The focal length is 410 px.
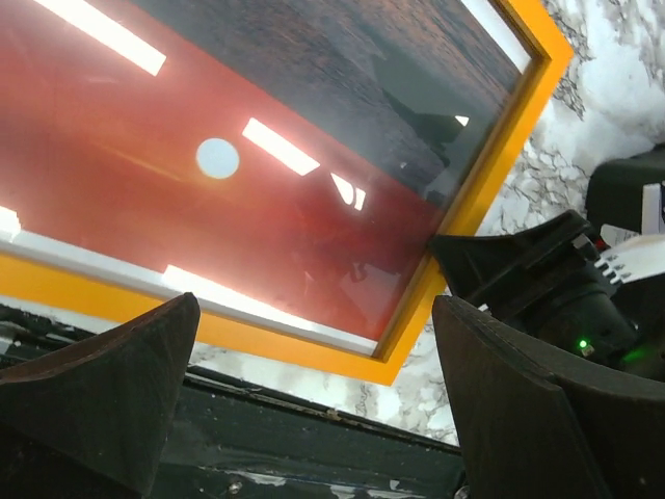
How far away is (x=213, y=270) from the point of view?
0.278 metres

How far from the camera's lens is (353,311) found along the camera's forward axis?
347mm

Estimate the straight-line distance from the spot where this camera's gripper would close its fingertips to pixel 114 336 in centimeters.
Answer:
6.8

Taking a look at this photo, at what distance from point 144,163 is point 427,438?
0.415 meters

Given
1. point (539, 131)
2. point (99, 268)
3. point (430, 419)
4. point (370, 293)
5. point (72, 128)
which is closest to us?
point (72, 128)

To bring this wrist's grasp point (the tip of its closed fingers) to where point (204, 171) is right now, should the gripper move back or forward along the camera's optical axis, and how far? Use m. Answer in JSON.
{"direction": "forward", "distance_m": 0.104}

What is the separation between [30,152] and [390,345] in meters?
0.296

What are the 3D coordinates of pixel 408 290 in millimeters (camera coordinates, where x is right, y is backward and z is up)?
(66, -368, -33)

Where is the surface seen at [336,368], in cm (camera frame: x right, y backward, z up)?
(0.1, -33.7, -9.5)

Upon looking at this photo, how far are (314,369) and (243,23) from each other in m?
0.265

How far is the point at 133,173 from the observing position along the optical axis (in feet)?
0.770

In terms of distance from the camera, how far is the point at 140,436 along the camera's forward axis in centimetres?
10.4

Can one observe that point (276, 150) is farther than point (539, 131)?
No

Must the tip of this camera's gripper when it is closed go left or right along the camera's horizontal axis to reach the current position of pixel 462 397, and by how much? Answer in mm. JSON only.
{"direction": "right", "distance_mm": 43}

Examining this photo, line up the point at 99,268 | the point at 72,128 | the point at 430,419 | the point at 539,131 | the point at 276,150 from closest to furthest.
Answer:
the point at 72,128 < the point at 99,268 < the point at 276,150 < the point at 539,131 < the point at 430,419

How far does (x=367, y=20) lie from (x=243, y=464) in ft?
1.178

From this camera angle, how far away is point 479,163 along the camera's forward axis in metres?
0.354

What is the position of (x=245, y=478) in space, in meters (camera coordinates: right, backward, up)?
(-0.077, -0.349, -0.194)

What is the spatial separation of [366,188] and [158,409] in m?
0.232

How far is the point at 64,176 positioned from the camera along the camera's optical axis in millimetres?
219

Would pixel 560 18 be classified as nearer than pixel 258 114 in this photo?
No

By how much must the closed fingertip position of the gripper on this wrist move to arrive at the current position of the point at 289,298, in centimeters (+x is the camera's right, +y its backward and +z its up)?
(-2.9, -16.5, -1.6)

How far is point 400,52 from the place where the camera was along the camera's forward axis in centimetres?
29.0

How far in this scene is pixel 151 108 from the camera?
0.228 metres

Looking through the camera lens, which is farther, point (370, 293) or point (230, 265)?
point (370, 293)

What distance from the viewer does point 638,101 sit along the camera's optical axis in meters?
0.455

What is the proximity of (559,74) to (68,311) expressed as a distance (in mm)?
410
